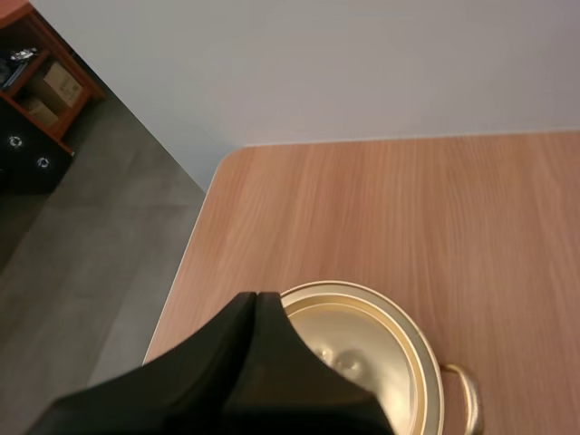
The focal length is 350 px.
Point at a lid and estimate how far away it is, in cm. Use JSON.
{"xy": [357, 331], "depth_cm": 31.1}
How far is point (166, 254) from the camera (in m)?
1.408
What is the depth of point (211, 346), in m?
0.078
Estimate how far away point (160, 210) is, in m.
1.552
